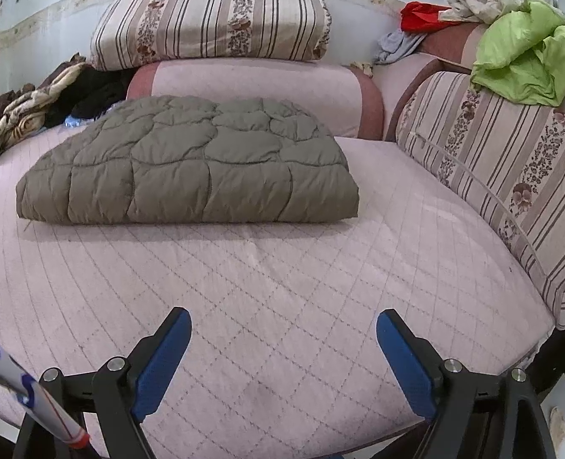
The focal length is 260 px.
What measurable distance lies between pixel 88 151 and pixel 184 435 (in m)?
0.354

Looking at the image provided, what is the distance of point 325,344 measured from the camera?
22.7 centimetres

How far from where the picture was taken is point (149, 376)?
0.215 feet

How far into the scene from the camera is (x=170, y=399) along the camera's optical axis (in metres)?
0.164

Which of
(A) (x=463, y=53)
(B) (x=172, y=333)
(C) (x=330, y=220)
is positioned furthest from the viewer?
(A) (x=463, y=53)

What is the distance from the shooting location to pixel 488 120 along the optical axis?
427 mm

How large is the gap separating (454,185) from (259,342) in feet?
2.012

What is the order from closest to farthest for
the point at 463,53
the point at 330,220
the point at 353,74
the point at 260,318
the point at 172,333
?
1. the point at 172,333
2. the point at 260,318
3. the point at 330,220
4. the point at 463,53
5. the point at 353,74

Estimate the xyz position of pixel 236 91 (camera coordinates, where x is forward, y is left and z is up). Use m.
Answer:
(0.643, 0.128, 0.386)

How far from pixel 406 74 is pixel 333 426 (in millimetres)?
960

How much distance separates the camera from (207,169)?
11.64 inches

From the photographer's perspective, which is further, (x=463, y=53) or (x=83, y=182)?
(x=463, y=53)

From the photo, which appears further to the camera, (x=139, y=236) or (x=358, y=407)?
(x=139, y=236)

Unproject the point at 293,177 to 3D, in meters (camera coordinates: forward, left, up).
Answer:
(0.321, -0.013, 0.065)

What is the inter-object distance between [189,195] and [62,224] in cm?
21.3

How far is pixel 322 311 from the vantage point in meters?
0.257

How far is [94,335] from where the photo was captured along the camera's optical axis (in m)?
0.185

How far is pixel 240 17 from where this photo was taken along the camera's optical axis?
0.558 metres

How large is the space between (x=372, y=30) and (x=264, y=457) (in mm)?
1221

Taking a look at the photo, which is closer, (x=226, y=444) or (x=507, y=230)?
(x=226, y=444)

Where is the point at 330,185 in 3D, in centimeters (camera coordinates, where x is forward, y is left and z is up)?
(33.3, -6.3, 5.8)

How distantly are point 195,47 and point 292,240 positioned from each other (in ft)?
2.198

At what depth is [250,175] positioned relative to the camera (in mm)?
305
